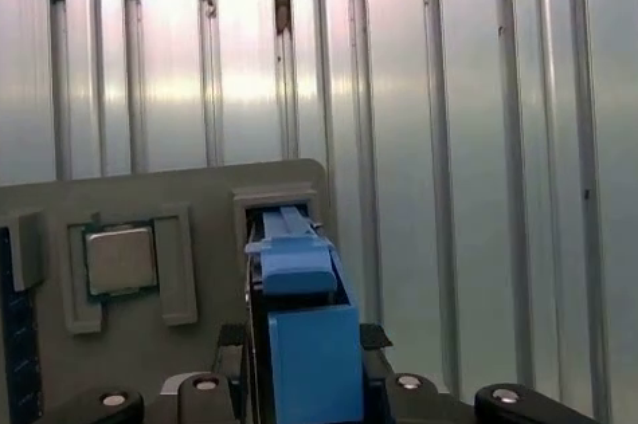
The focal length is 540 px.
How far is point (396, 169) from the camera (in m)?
0.284
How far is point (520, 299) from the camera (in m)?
0.283
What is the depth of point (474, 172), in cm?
28.4
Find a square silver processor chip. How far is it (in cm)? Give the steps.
Pixel: (120, 254)
Opposite edges: (87, 263), (153, 256)
Span in the image = sqrt((153 - 87)**2 + (263 - 256)**2) = 66 px
Real span ~ 3.2 cm
Distance = focal length * real span / span in the image = 540 * 3.2 / 66 = 26.2 cm
